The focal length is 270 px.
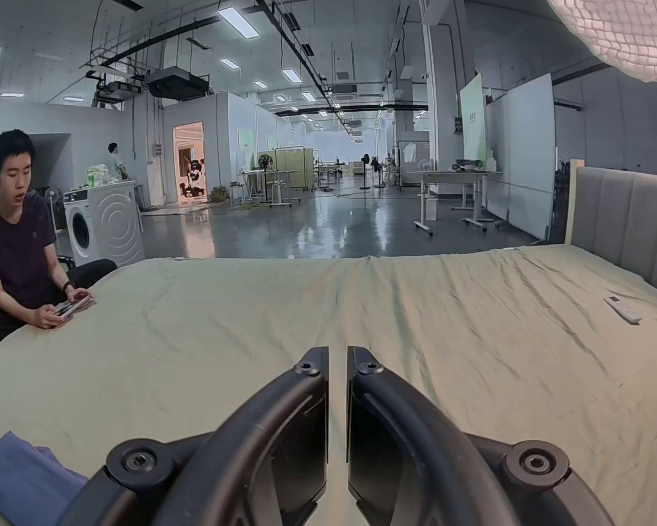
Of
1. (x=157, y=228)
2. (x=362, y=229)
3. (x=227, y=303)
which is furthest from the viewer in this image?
(x=157, y=228)

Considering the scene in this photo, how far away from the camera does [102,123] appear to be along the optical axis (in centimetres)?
471.7

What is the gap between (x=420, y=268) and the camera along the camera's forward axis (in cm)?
88.8

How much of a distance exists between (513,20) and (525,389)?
26.577 feet

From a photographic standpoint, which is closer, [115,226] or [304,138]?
[115,226]

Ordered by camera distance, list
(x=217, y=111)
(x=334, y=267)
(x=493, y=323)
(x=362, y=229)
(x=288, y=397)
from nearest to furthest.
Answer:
(x=288, y=397)
(x=493, y=323)
(x=334, y=267)
(x=362, y=229)
(x=217, y=111)

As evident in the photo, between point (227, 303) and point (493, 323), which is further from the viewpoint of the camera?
point (227, 303)

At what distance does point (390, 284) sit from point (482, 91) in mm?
3746

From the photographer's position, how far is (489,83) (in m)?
5.373

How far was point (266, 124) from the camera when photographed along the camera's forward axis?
6.866m

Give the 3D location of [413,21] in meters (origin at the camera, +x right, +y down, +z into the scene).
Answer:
(2.003, -5.652, 4.566)

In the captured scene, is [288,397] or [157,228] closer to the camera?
[288,397]

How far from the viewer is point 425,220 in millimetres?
3543

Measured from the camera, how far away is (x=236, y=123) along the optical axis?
621.2 cm

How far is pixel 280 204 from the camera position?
17.920ft

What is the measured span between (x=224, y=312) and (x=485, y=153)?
3799 millimetres

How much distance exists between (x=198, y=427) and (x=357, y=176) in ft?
22.376

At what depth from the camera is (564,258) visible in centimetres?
80.2

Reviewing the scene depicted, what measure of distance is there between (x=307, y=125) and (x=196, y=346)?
7.200m

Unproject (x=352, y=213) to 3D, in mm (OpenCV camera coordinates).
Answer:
(401, -803, 4456)

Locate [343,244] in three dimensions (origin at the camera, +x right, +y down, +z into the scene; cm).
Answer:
(16.5, -20.0, 297.5)

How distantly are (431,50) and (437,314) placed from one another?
247.52 inches

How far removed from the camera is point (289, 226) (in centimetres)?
391.7
